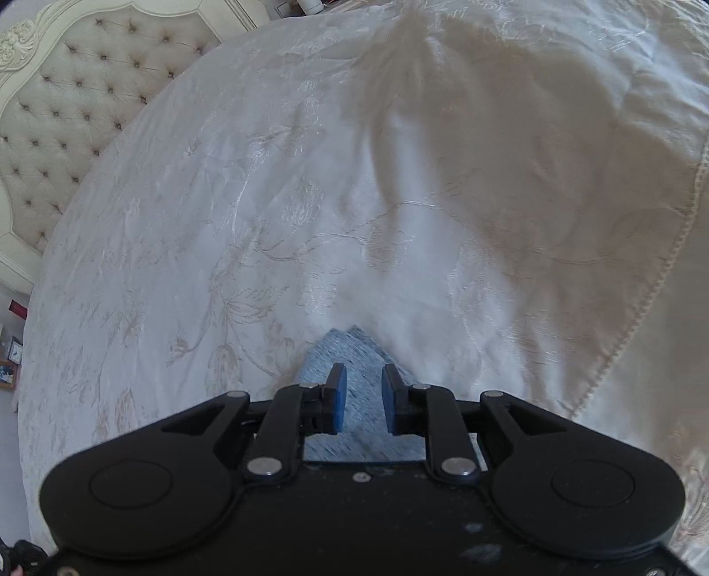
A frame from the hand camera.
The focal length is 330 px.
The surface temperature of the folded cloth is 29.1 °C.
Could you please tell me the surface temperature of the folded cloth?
29.1 °C
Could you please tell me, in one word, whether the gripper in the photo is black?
Yes
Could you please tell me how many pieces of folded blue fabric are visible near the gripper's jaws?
There is one piece of folded blue fabric.
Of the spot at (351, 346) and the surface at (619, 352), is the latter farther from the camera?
nope
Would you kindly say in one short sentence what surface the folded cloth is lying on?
It is lying on a bed with a cream floral bedspread.
